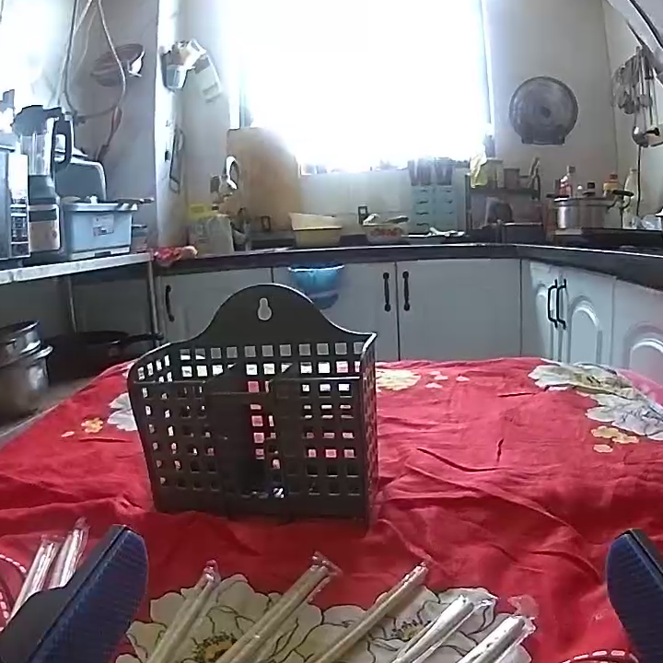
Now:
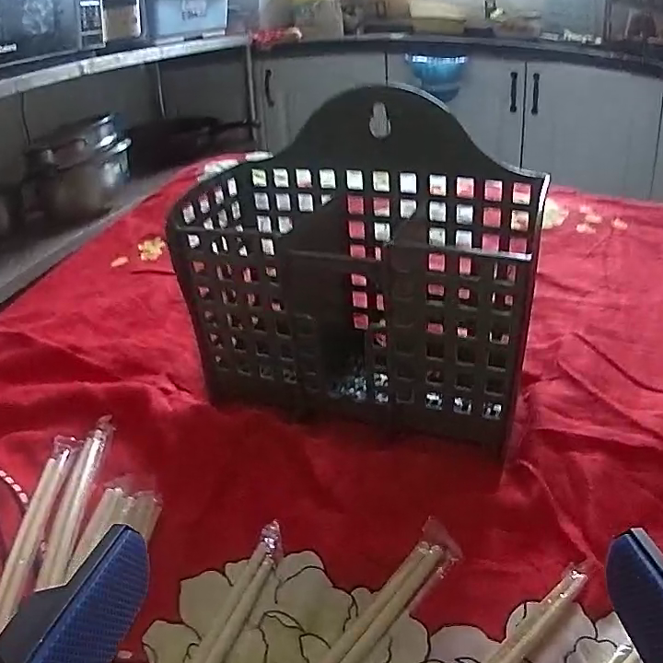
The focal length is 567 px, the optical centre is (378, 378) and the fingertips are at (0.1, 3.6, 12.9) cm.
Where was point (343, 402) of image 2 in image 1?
[253, 501]
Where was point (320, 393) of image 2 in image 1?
[236, 497]
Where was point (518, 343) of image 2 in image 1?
[366, 441]
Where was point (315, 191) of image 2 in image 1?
[223, 362]
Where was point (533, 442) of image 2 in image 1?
[386, 508]
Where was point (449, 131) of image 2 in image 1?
[311, 312]
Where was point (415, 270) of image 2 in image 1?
[292, 397]
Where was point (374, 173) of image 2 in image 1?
[262, 346]
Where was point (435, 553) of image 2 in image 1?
[322, 570]
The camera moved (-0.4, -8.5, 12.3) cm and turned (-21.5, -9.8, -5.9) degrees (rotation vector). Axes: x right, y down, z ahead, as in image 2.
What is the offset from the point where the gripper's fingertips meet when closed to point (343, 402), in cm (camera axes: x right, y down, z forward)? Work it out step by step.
Match in image 1: (253, 501)
Lens distortion: small
Without the rotation = (253, 501) rotated by (21.5, 9.8, 5.9) degrees = (353, 277)
Disparity in y = 277 - 402 = -125 px
Pixels from centre = 277 - 378 = -101 px
Depth = (focal length * move down - pixels from centre * move ahead) / disparity = (567 * (-8.5) - (-101) * 12.3) / (-125) = (-4819.5 - (-1242.3)) / (-125) = -3577.2 / (-125) = 28.6 cm
Right of the camera = (x - centre x) * depth / focal length = (343 - 378) * 28.6 / 567 = -1.8 cm
Down from the camera = (y - centre y) * depth / focal length = (402 - 378) * 28.6 / 567 = 1.2 cm
Offset = (right, down, depth) - fingertips = (-1.8, 1.2, 28.6) - (0.1, 3.6, 12.9) = (-1.9, -2.4, 15.7) cm
Would the fingertips close on that exact spot? no
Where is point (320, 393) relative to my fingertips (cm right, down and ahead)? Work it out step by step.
Match in image 1: (236, 497)
Lens distortion: small
Without the rotation = (236, 497) rotated by (21.5, 9.8, 5.9) degrees = (337, 271)
Disparity in y = 271 - 393 = -122 px
Pixels from centre = 271 - 378 = -107 px
Depth = (focal length * move down - pixels from centre * move ahead) / disparity = (567 * (-8.5) - (-107) * 12.3) / (-122) = (-4819.5 - (-1316.1)) / (-122) = -3503.4 / (-122) = 28.7 cm
Right of the camera = (x - centre x) * depth / focal length = (320 - 378) * 28.7 / 567 = -2.9 cm
Down from the camera = (y - centre y) * depth / focal length = (393 - 378) * 28.7 / 567 = 0.8 cm
Offset = (right, down, depth) - fingertips = (-2.9, 0.8, 28.7) - (0.1, 3.6, 12.9) = (-3.0, -2.8, 15.8) cm
Would the fingertips close on that exact spot? no
